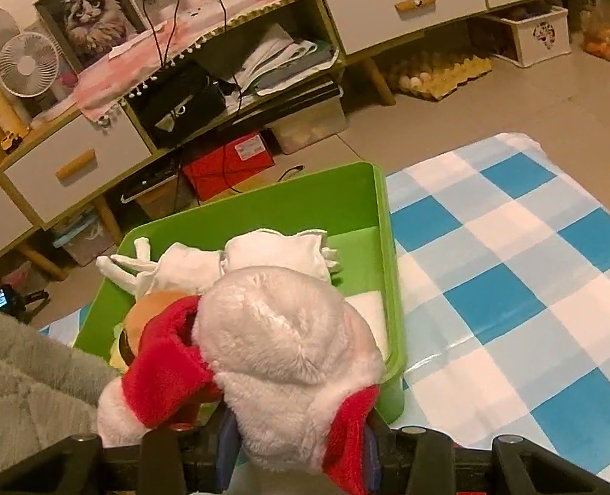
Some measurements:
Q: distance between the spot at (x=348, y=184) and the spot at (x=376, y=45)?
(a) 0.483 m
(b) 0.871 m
b
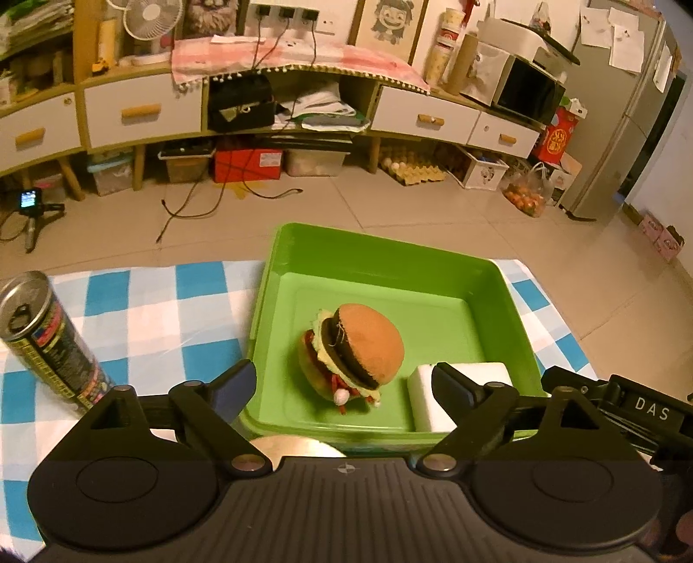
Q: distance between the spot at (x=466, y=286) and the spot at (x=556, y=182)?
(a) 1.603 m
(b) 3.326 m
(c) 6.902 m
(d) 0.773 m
a
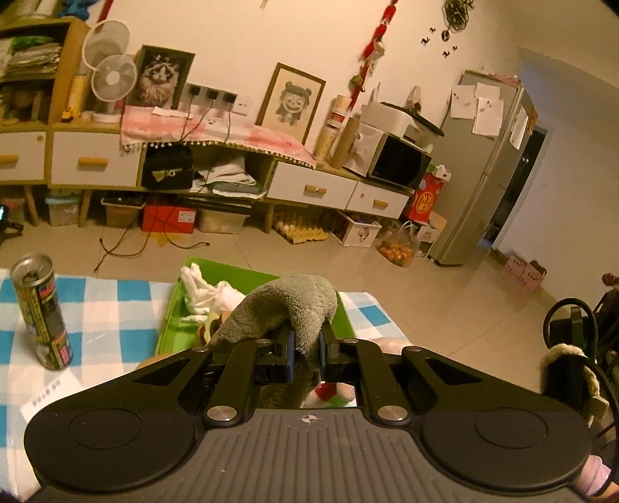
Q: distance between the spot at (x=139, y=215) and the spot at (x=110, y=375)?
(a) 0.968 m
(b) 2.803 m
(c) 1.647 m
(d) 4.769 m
a
